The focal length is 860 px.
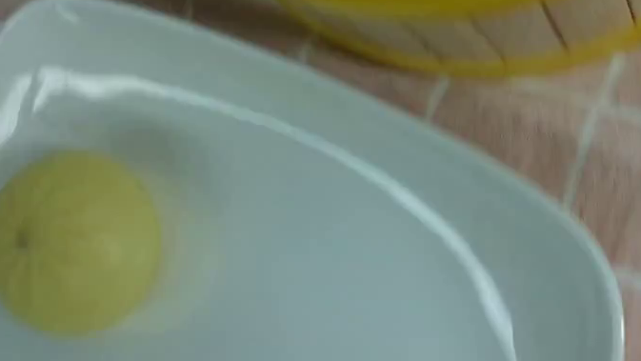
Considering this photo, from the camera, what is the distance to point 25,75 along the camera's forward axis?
1.056ft

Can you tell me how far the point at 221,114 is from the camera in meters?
0.299

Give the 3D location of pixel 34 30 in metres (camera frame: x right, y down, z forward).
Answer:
(-0.096, -0.051, 0.313)

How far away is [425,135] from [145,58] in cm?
11.2

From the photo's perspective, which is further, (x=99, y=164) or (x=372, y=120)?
(x=99, y=164)

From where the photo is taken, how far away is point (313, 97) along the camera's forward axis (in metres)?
0.275

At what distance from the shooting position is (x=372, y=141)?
0.264 meters

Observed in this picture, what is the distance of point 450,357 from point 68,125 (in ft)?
0.532

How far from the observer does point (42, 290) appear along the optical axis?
0.906ft

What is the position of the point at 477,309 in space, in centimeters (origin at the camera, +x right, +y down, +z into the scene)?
(4.5, 3.7, 24.4)

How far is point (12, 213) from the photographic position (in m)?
0.284

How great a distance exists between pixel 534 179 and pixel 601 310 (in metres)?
0.046

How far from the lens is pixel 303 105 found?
0.279 m

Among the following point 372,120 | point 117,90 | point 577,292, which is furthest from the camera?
point 117,90

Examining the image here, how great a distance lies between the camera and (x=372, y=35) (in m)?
0.240

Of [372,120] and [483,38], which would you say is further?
[372,120]

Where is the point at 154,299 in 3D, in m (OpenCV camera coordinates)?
(-0.056, 0.041, 0.301)

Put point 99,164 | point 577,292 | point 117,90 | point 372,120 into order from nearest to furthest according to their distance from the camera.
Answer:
point 577,292 → point 372,120 → point 99,164 → point 117,90

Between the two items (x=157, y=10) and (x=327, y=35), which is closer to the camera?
(x=327, y=35)

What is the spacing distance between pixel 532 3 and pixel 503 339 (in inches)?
3.70

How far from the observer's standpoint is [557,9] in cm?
21.6

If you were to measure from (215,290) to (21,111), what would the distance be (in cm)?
9.9

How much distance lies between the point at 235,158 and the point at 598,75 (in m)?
0.121
